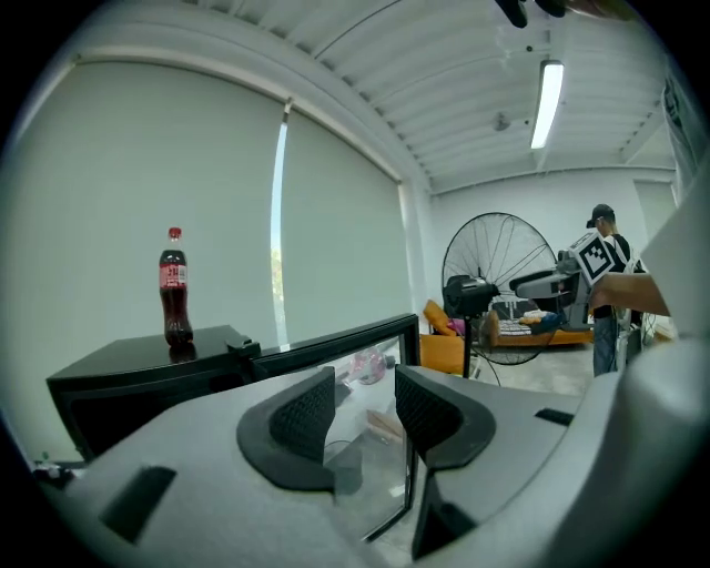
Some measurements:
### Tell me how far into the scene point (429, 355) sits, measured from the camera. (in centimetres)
152.1

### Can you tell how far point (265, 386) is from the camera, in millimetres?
63

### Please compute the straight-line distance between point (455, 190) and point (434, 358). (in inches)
111.7

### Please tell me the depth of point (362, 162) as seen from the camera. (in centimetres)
153.5

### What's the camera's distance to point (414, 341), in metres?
0.422

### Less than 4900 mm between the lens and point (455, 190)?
Yes

